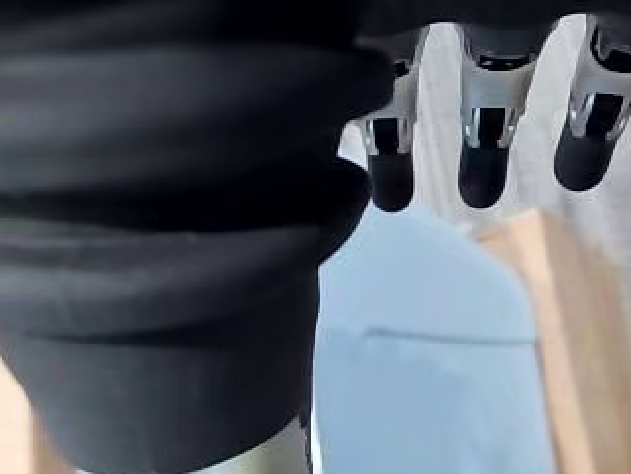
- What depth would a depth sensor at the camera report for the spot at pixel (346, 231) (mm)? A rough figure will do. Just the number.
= 69
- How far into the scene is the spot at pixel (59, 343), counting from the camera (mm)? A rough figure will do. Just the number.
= 64
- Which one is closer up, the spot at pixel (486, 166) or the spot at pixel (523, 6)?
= spot at pixel (523, 6)
